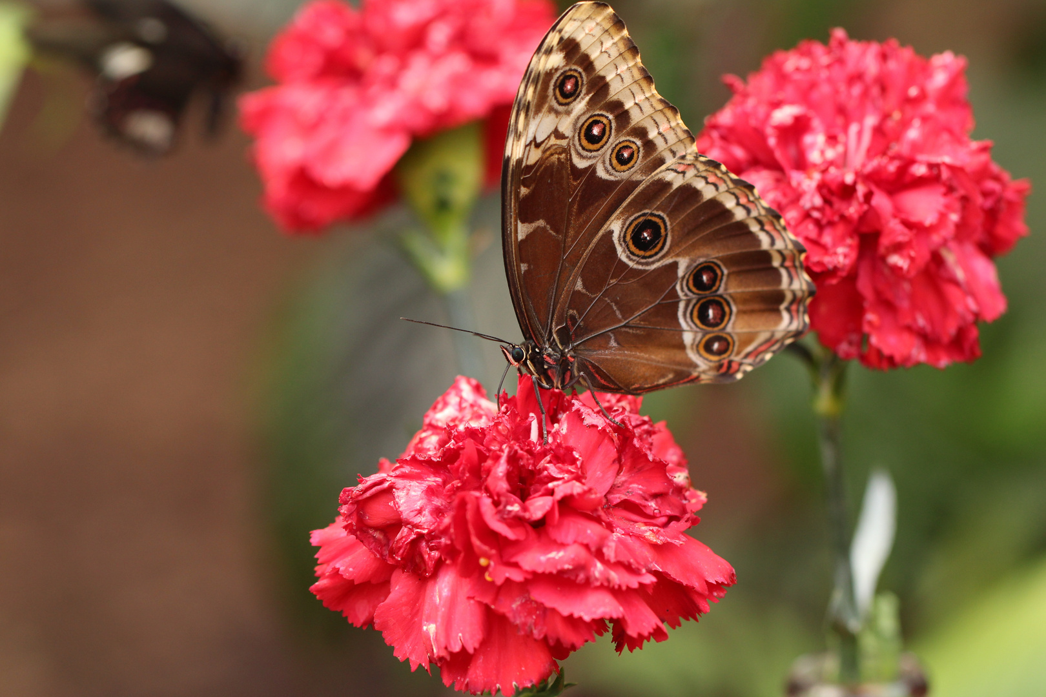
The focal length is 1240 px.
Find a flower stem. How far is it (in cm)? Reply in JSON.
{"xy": [837, 504], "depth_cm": 24.8}
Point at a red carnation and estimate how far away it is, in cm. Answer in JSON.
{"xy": [877, 192], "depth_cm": 22.7}
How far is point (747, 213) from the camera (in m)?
0.226
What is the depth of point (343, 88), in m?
0.327
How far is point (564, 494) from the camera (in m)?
0.200
